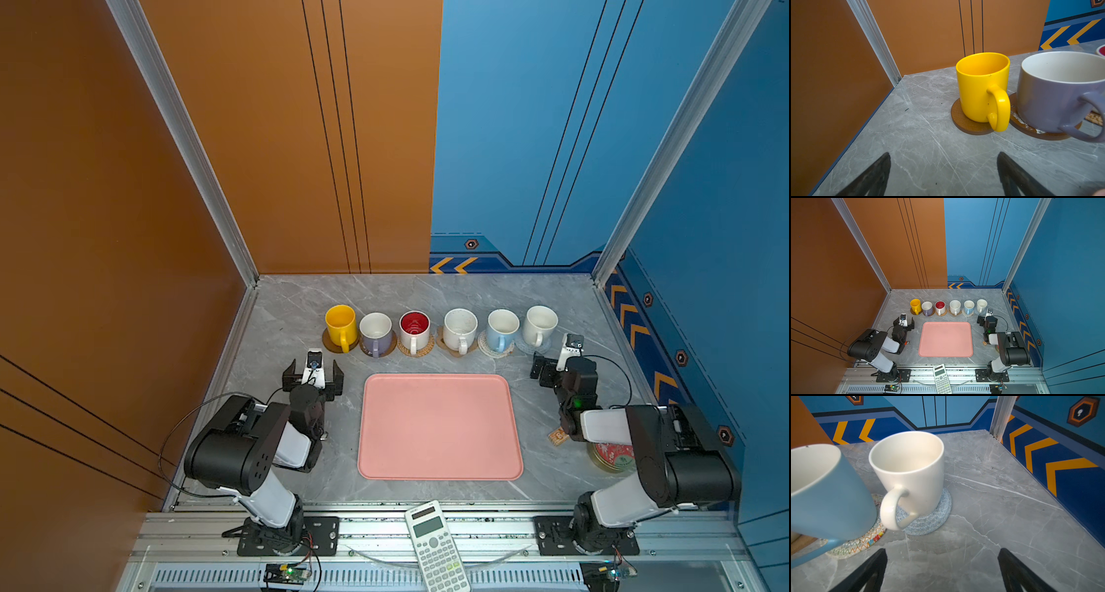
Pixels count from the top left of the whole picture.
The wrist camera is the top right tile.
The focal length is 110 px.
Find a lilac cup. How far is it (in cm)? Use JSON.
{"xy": [1056, 94], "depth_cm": 12.9}
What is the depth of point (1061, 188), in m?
0.129
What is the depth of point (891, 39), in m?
0.459
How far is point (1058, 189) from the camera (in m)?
0.129
